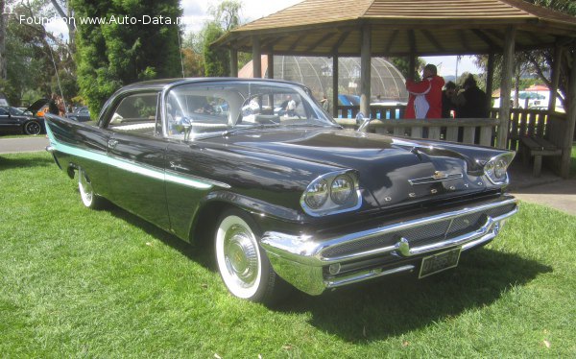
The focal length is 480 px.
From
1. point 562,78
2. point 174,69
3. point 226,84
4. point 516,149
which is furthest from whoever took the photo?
point 562,78

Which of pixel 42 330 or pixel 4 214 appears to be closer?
pixel 42 330

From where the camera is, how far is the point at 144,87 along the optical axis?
14.8 ft

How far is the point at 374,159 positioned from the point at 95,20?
12035 millimetres

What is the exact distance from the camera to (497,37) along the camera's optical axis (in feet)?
32.8

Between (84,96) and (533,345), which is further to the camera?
(84,96)

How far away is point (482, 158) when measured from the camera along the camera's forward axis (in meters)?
3.51

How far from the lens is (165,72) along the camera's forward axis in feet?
43.6

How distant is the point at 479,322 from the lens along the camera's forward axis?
3.01 metres

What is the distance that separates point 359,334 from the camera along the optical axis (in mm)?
2910

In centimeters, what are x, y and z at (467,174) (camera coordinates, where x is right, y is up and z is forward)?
(126, 4, 335)

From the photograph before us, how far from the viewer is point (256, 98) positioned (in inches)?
165

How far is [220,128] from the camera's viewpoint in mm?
3852

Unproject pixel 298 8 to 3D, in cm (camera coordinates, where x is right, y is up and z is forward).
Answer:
(19, 323, 898)

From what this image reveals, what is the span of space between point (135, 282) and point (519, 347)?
2680 millimetres

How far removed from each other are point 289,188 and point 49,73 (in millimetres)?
55315

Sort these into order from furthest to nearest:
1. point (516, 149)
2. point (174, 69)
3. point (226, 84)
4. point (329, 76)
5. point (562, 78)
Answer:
1. point (329, 76)
2. point (562, 78)
3. point (174, 69)
4. point (516, 149)
5. point (226, 84)

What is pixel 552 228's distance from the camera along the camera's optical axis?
4930mm

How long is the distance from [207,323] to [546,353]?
6.57 ft

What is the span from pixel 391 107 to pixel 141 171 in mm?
8005

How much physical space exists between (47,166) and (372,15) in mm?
6897

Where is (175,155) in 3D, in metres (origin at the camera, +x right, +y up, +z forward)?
(-0.87, 0.19, 3.70)

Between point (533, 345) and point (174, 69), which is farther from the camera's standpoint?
point (174, 69)
